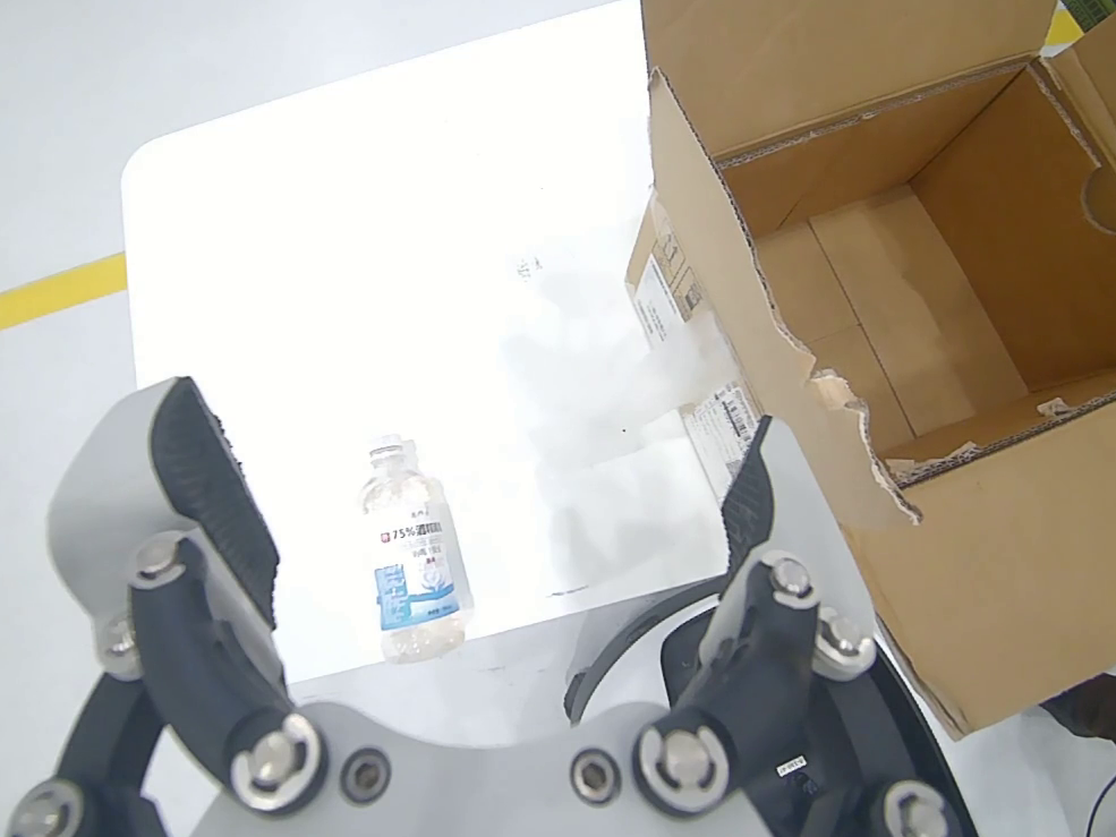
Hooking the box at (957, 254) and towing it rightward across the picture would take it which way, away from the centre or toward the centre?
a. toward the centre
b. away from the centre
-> b. away from the centre
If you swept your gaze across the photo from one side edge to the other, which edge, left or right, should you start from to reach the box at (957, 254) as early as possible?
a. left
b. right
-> b. right
